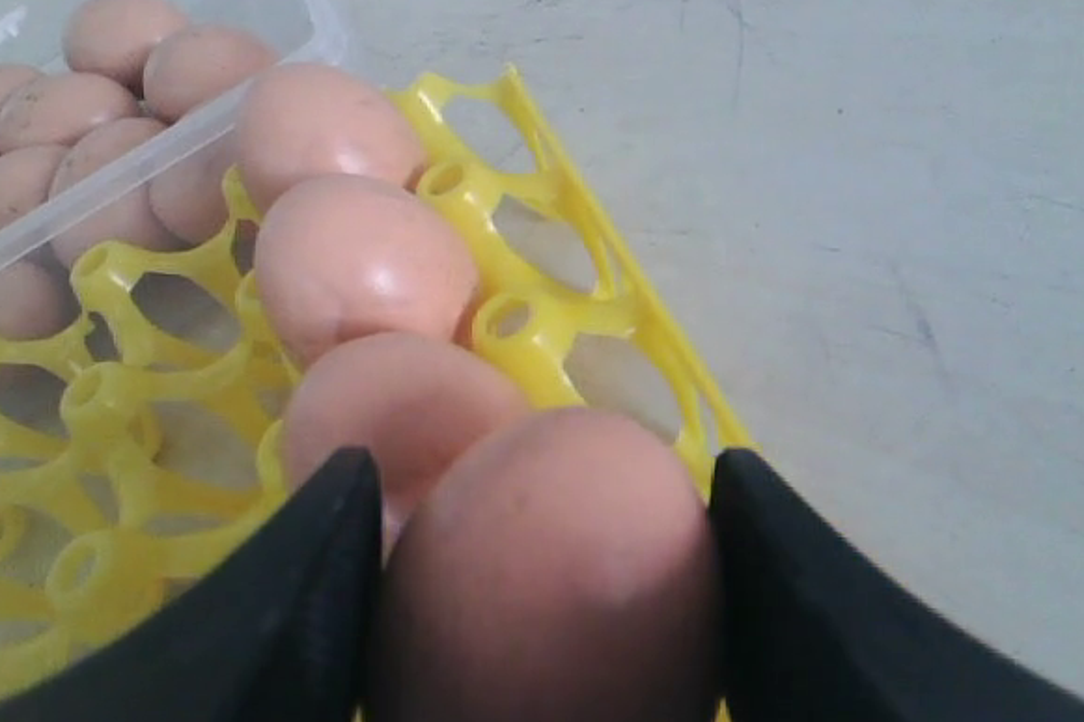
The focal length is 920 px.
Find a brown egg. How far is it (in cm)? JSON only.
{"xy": [357, 260], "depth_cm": 17.3}
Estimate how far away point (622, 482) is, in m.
0.097
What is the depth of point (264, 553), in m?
0.089
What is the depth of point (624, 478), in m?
0.098
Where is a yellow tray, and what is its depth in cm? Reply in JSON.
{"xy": [116, 465], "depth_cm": 21.4}
